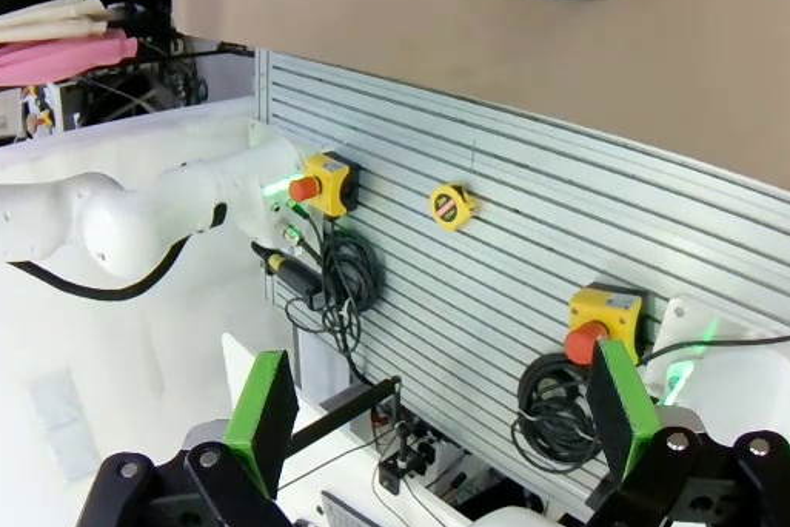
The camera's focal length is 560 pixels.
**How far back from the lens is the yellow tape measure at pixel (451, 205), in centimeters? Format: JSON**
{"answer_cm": 73.5}

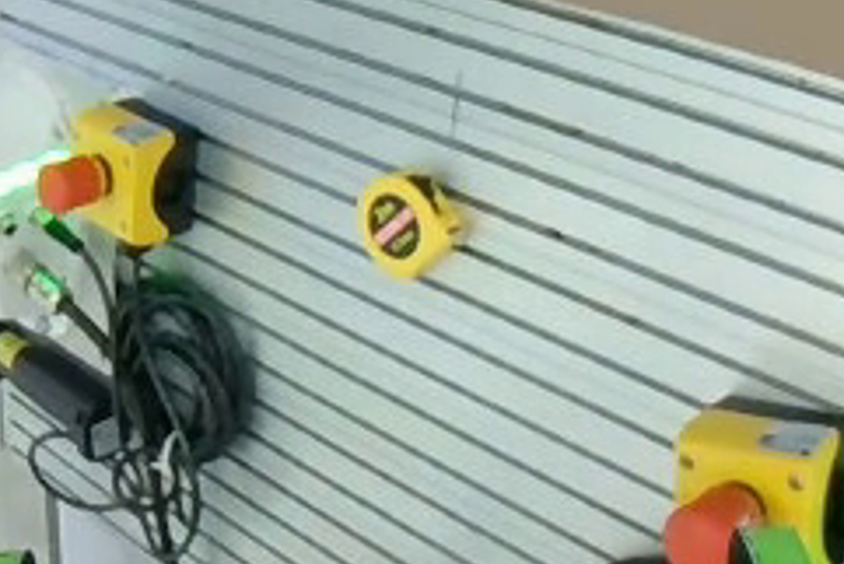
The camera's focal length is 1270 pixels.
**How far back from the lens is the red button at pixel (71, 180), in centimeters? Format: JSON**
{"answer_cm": 83.1}

